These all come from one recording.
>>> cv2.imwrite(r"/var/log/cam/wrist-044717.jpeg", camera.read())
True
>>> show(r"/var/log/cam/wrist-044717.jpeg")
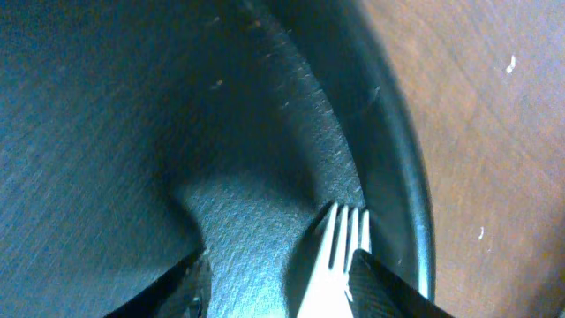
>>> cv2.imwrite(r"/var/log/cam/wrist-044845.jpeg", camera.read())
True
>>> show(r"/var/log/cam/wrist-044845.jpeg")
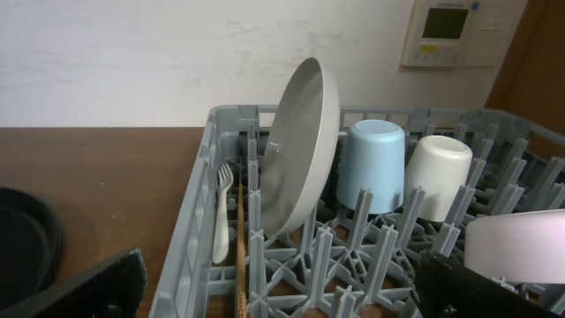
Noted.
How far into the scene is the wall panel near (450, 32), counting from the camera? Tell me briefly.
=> It's about 23 inches away.
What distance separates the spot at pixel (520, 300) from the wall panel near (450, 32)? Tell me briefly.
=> 26 inches
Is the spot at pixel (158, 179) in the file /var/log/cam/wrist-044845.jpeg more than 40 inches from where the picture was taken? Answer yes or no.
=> no
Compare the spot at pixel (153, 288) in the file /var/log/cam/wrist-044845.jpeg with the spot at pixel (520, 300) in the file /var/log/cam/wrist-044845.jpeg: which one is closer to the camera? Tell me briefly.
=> The spot at pixel (520, 300) in the file /var/log/cam/wrist-044845.jpeg is nearer the lens.
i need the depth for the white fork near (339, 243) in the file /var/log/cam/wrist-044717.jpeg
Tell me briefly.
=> Estimated at 5 inches.
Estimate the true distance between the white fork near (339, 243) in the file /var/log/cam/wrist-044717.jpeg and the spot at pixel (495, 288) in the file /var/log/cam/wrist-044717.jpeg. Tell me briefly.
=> 5 inches
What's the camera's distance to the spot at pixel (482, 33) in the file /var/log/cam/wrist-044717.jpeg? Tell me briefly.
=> About 5 inches from the camera.
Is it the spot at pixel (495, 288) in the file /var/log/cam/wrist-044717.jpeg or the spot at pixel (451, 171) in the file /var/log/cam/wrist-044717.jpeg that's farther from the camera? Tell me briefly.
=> It's the spot at pixel (495, 288) in the file /var/log/cam/wrist-044717.jpeg.
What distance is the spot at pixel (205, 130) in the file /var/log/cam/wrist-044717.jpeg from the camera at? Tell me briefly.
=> Its depth is about 4 inches.
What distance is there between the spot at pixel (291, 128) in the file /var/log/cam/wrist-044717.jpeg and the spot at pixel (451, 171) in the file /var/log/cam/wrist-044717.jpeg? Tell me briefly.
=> 3 inches
